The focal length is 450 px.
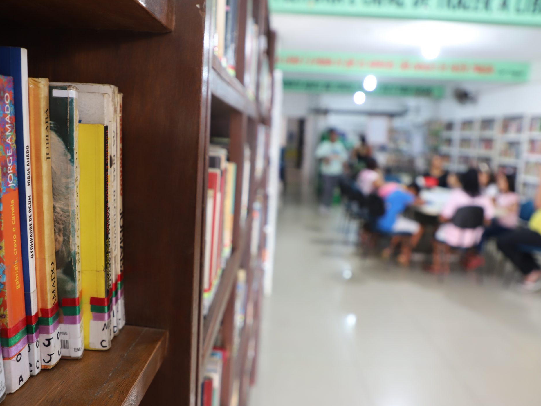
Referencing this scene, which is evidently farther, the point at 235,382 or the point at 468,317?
the point at 468,317

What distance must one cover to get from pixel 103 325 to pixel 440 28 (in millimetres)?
6946

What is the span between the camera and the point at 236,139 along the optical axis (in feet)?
3.46

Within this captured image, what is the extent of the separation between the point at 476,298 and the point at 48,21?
15.6 feet

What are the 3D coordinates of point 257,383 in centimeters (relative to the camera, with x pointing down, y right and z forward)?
(111, -8, 273)

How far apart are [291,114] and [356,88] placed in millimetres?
3331

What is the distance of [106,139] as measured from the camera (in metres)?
0.51

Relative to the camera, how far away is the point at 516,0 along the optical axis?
4520 mm

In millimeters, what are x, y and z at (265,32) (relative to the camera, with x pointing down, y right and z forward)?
(-884, -30, 2333)

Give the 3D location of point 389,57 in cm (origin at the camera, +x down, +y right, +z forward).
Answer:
(-272, 222, 850)

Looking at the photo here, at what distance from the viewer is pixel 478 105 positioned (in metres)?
10.8

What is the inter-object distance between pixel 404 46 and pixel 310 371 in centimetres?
638

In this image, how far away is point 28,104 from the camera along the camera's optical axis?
434 millimetres

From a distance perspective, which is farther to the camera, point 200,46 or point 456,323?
point 456,323

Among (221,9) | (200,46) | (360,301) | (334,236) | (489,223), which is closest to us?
(200,46)

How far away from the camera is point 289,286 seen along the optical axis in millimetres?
4557

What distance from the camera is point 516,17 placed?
4.52 m

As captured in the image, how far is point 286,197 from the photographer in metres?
11.9

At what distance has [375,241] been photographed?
21.5 feet

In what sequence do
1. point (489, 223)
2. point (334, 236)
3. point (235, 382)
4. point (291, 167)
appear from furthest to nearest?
point (291, 167) → point (334, 236) → point (489, 223) → point (235, 382)

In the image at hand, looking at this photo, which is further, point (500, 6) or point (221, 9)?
point (500, 6)

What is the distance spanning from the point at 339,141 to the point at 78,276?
11.6 metres

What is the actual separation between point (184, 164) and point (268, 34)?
2322 mm
